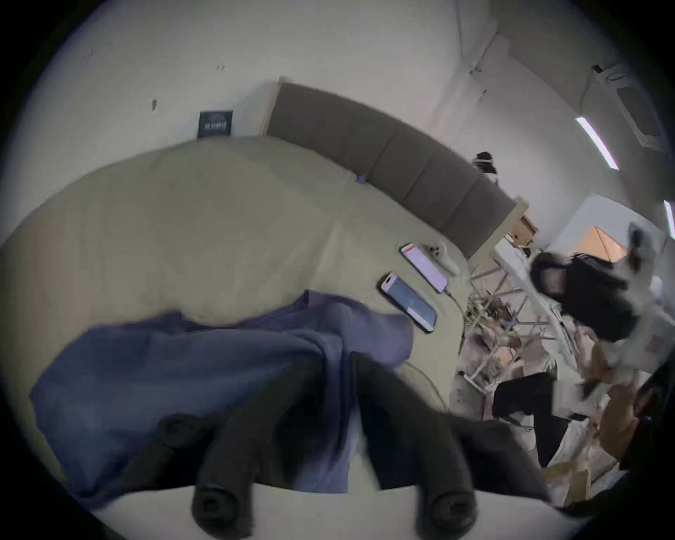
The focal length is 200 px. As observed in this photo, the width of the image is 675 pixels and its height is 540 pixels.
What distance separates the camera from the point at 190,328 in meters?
0.19

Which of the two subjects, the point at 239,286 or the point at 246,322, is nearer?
the point at 246,322

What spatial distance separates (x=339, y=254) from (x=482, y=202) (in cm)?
53.1

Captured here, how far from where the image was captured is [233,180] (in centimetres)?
43.4

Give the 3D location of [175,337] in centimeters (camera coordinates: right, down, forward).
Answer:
(-17.4, 7.1, 16.0)

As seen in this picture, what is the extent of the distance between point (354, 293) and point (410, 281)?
0.557ft

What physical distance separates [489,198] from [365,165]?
0.46m

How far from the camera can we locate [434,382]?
293mm

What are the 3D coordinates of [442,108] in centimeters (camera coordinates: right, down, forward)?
(189.4, -295.4, 248.5)

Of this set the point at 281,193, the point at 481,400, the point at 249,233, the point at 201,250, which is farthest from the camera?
the point at 481,400

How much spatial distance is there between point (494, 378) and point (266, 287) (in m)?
1.96

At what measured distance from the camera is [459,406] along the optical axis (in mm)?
1030

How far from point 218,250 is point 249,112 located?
0.93m

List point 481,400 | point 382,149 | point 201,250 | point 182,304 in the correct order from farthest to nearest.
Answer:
point 481,400 → point 382,149 → point 201,250 → point 182,304

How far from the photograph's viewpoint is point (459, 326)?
0.43m

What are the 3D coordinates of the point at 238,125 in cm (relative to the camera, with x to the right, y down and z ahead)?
(-50.0, -73.1, 74.7)

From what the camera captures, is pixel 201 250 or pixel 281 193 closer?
pixel 201 250

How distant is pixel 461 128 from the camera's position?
9.180ft

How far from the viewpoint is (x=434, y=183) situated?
1.912ft

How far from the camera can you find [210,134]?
656 mm

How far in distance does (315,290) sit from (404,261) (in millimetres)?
272

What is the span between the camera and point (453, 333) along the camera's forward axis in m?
0.40

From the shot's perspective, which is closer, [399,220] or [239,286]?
[239,286]
